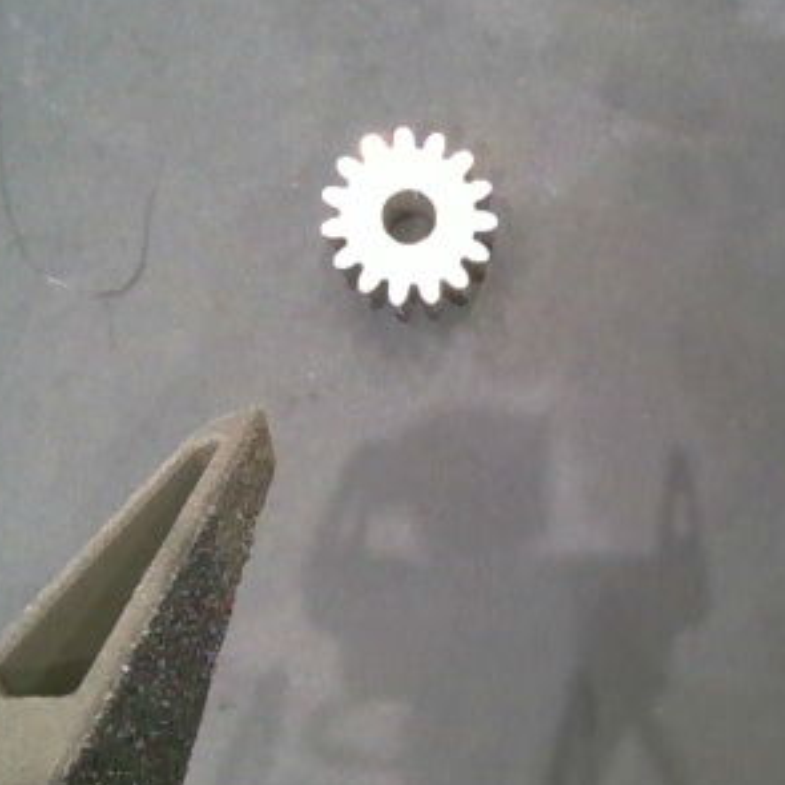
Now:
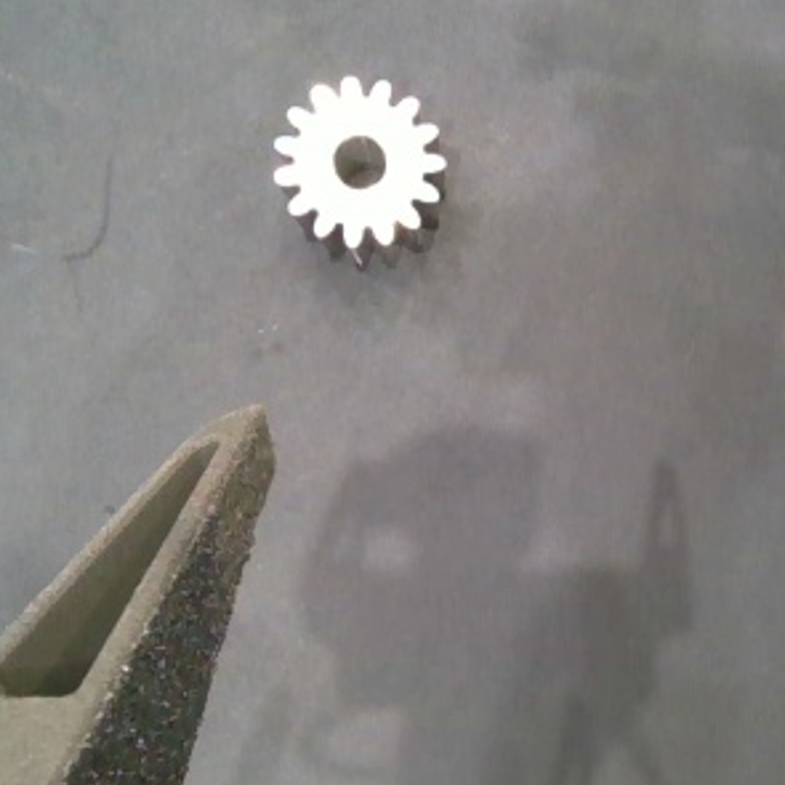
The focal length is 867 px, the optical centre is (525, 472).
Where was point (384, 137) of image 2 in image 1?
[435, 190]
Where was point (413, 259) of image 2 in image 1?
[457, 311]
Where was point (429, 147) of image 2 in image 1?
[481, 204]
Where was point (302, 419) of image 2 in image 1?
[335, 469]
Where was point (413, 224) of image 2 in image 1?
[460, 283]
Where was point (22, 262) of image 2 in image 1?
[56, 295]
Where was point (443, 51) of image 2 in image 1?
[498, 98]
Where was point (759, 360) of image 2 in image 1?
out of view
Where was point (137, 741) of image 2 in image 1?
on the gripper
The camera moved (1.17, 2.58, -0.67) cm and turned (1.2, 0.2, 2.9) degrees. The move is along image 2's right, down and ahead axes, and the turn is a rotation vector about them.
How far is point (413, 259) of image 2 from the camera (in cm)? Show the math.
In image 1: (457, 311)
Lens distortion: small
Without the rotation = (457, 311) rotated by (-1.2, -0.2, -2.9) degrees = (447, 333)
Disparity in y = 333 - 259 = 74 px
Pixels from centre = 333 - 472 = -139 px
Depth = (focal length * move down - pixels from centre * move ahead) / disparity = (867 * 2.58 - (-139) * (-0.67)) / 74 = (2236.86 - 93.13) / 74 = 2143.73 / 74 = 29.0 cm
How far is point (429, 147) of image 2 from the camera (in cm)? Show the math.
In image 1: (481, 204)
Lens distortion: small
Without the rotation = (481, 204) rotated by (-1.2, -0.2, -2.9) degrees = (465, 226)
Disparity in y = 226 - 147 = 79 px
Pixels from centre = 226 - 472 = -246 px
Depth = (focal length * move down - pixels from centre * move ahead) / disparity = (867 * 2.58 - (-246) * (-0.67)) / 79 = (2236.86 - 164.82) / 79 = 2072.04 / 79 = 26.2 cm
